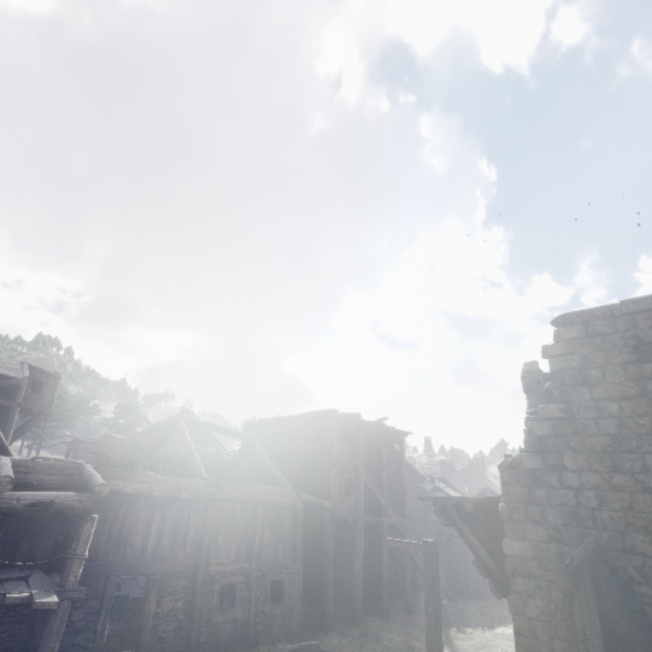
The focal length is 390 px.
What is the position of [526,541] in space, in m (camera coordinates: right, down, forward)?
(4.93, 5.37, 9.32)

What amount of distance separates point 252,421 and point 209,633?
14661 mm

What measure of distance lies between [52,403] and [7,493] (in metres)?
21.6

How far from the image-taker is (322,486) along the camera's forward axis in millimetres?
20876

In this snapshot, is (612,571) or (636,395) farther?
(612,571)

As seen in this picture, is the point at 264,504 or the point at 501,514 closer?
the point at 501,514

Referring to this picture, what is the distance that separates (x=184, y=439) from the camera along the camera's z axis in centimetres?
1822

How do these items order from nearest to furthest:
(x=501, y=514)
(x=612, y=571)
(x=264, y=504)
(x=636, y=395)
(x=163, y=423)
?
(x=636, y=395) → (x=501, y=514) → (x=612, y=571) → (x=264, y=504) → (x=163, y=423)

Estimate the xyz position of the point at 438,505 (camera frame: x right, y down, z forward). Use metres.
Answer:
(3.30, 5.37, 11.18)

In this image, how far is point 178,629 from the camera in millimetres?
12984

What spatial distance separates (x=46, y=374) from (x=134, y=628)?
2062 cm

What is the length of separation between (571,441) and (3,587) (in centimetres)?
1462

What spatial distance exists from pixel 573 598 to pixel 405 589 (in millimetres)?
16861

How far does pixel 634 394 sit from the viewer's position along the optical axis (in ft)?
29.8

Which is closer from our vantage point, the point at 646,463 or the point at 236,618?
the point at 646,463

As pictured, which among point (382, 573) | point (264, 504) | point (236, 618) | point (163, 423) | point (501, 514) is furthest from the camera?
point (163, 423)

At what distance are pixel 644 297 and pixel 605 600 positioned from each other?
984 cm

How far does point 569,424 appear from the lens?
966 centimetres

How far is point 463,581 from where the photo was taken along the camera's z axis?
2756 cm

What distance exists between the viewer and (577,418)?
31.5ft

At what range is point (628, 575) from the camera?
7982mm

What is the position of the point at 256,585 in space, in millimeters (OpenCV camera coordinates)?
(-2917, 10805, 15323)

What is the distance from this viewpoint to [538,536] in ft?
30.2
